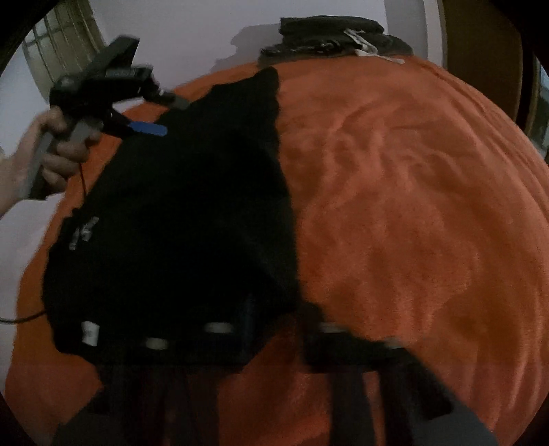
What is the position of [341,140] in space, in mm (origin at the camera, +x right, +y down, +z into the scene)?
(78, -102, 209)

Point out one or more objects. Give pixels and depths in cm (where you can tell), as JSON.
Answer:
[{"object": "pale wall", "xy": [206, 31]}, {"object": "orange blanket", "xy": [412, 206], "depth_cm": 14.1}, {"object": "louvred window", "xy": [65, 44]}]

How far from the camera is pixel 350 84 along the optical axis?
29.3 cm

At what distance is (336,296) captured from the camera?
0.421ft

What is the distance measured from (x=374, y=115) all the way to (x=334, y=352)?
0.278 meters

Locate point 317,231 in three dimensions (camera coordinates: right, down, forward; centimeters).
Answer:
(3.5, -0.1, 15.6)

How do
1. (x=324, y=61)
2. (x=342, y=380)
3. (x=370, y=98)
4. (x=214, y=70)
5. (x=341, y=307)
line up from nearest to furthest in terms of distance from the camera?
1. (x=342, y=380)
2. (x=341, y=307)
3. (x=370, y=98)
4. (x=324, y=61)
5. (x=214, y=70)

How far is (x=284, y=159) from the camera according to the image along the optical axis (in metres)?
0.217

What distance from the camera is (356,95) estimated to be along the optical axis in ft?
0.868

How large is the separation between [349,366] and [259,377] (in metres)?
0.074

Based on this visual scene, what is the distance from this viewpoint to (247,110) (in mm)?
303

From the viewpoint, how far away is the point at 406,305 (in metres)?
0.105

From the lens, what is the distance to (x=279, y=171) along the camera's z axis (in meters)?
0.201

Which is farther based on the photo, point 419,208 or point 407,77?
point 407,77

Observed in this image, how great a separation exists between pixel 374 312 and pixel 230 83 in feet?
1.882

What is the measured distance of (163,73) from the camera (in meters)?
0.795

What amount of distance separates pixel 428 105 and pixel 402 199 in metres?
0.222

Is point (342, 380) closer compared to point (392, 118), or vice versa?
point (342, 380)
